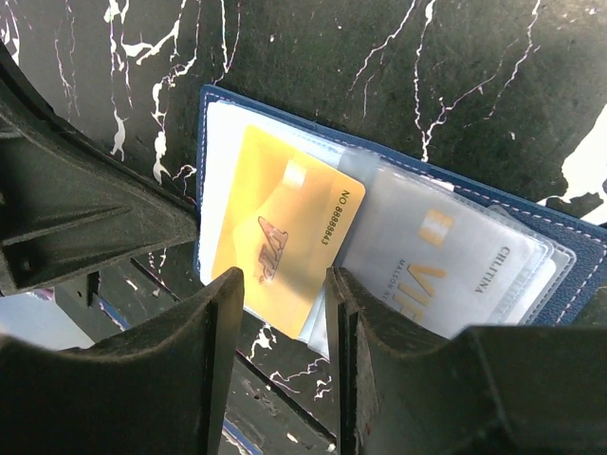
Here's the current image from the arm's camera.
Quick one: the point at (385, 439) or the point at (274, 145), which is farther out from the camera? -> The point at (274, 145)
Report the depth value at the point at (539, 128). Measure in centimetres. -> 10.6 centimetres
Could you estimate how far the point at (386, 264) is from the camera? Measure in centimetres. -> 13.6 centimetres
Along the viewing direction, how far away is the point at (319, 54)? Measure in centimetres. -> 13.3 centimetres
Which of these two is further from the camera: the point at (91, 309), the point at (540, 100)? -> The point at (91, 309)
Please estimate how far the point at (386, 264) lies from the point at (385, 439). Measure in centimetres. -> 7.3 centimetres
